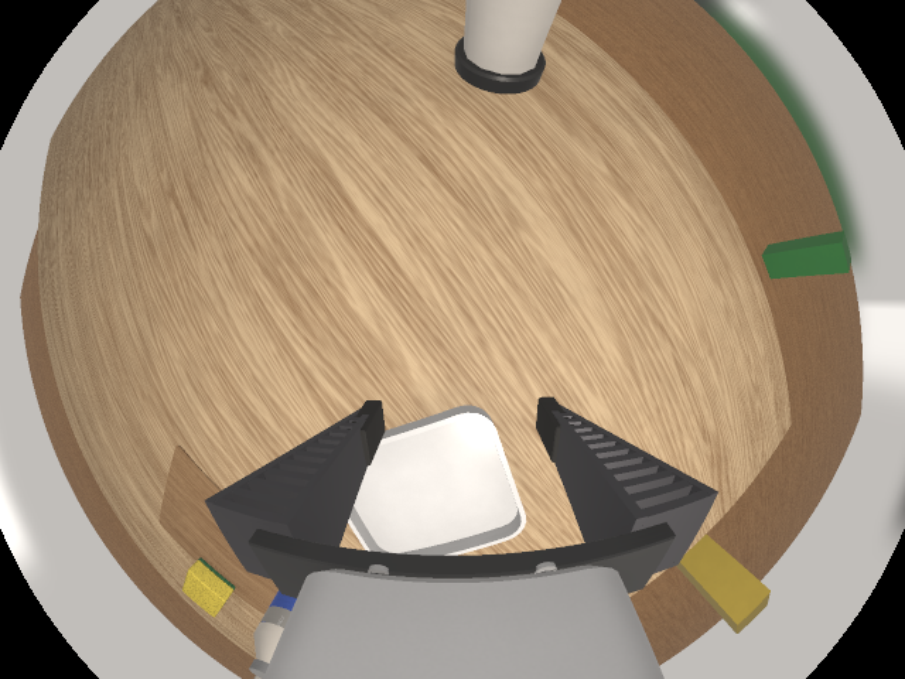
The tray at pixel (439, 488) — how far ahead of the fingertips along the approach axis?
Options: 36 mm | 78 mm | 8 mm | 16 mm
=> 78 mm
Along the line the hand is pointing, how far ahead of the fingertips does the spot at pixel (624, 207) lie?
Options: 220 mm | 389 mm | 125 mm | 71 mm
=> 125 mm
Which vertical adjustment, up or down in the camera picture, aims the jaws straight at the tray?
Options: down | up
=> down
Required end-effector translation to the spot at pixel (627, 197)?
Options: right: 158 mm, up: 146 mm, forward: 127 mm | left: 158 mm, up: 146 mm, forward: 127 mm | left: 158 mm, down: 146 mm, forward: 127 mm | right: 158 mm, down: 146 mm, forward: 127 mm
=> right: 158 mm, up: 146 mm, forward: 127 mm
